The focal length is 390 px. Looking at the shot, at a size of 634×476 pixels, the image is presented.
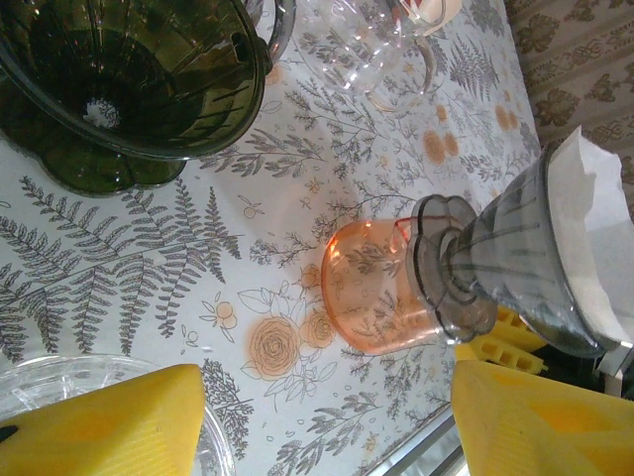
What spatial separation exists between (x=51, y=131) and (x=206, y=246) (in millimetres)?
98

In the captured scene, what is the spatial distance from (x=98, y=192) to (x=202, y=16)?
101 mm

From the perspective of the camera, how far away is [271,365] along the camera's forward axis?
251mm

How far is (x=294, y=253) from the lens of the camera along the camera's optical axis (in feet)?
0.92

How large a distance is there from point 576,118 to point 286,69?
1.977 feet

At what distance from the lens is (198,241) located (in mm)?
234

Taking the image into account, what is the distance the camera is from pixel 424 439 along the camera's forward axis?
0.34m

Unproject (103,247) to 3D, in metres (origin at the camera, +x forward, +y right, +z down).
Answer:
(0.200, -0.113, 0.005)

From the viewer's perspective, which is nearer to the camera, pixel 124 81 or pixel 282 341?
pixel 124 81

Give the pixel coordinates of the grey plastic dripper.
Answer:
(515, 253)

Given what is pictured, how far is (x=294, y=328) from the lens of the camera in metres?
0.27

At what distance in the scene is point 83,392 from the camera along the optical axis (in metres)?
0.19

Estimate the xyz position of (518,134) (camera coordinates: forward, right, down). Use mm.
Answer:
(604, 312, -164)

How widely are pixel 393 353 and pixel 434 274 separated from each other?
13.8 cm

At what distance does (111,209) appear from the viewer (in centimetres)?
20.5

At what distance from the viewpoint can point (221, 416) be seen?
0.22m

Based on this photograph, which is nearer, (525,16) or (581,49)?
(581,49)
